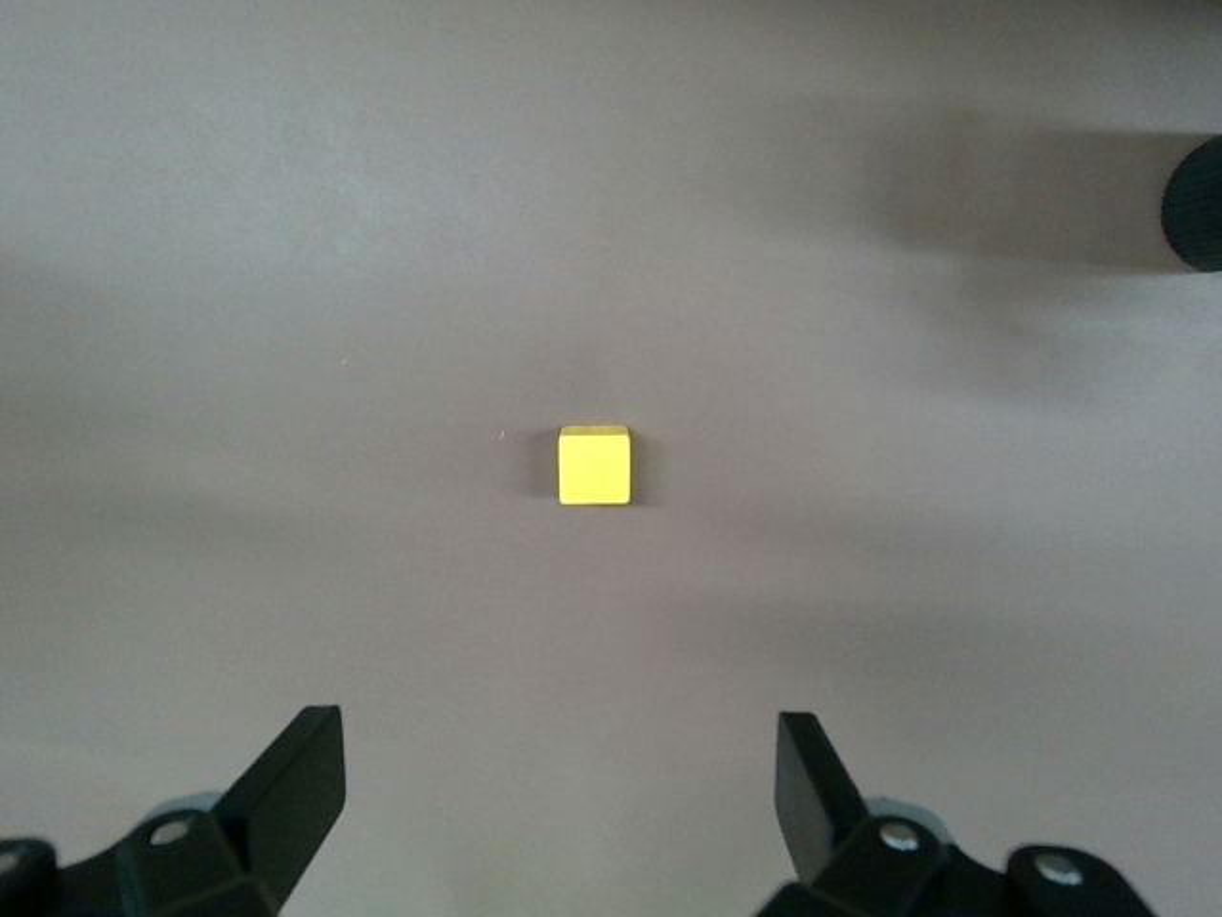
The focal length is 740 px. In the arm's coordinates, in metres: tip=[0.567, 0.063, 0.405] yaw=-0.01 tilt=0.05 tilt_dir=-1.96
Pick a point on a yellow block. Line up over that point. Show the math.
Yellow block: at (596, 453)
Spot straight below the gripper: (603, 467)
Offset right in the picture ≈ -0.005 m
Offset up in the picture ≈ 0.010 m
Picture right, in the arm's axes = (cos(yaw), sin(yaw)) = (cos(-0.01), sin(-0.01)) = (1.000, -0.010)
Picture up, in the arm's axes = (-sin(yaw), cos(yaw)) = (0.010, 1.000)
Move = offset right * picture right + offset up * picture up = -0.005 * (1.000, -0.010) + 0.010 * (0.010, 1.000) = (-0.005, 0.010) m
Goal = tip + move = (0.567, 0.063) + (-0.005, 0.010) = (0.562, 0.073) m
Length of the move = sqrt((-0.005)^2 + 0.010^2) = 0.011 m
Already lined up (within 0.02 m)? 0.011 < 0.02, so yes
